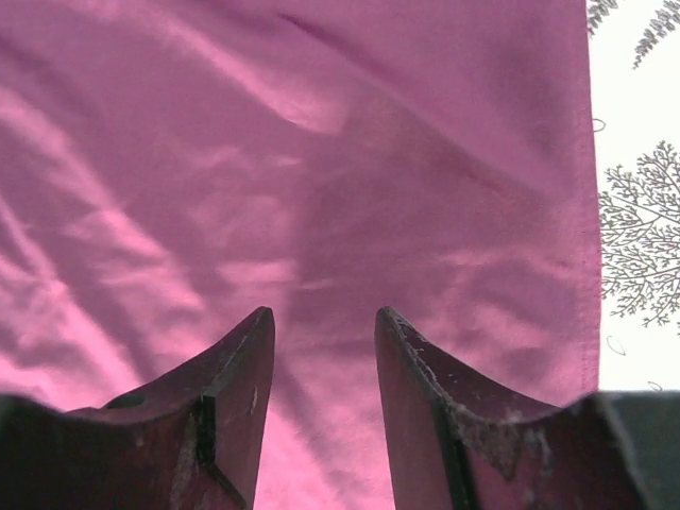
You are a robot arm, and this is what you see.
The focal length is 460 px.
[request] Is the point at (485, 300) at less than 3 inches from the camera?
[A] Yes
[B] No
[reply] B
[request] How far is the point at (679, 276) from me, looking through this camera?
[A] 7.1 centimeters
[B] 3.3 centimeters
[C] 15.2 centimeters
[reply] C
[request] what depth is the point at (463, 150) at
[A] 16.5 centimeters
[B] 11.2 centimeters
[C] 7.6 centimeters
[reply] A
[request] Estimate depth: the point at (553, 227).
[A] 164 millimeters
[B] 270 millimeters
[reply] A
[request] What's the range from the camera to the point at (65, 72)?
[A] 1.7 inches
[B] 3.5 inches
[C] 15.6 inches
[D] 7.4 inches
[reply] D
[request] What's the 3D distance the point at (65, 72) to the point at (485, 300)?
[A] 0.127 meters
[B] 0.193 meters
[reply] B
